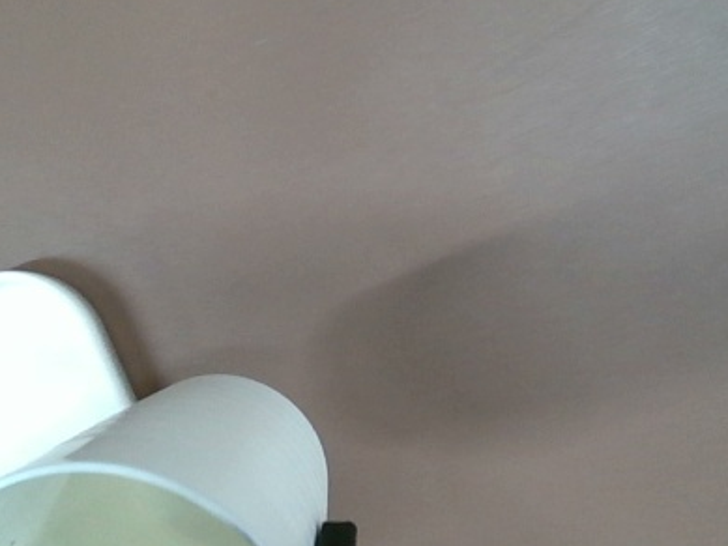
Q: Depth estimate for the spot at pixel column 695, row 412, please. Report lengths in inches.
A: 10.1 inches
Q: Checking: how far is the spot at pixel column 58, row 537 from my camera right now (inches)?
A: 6.7 inches
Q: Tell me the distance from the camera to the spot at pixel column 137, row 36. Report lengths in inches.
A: 10.2 inches
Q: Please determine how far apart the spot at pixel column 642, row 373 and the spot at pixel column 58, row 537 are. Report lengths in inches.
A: 7.7 inches
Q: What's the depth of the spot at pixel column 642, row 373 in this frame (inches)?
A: 10.1 inches
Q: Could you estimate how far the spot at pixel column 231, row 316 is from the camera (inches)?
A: 10.6 inches
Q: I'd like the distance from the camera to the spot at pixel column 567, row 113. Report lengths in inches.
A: 9.8 inches
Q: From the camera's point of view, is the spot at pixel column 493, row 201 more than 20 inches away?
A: no
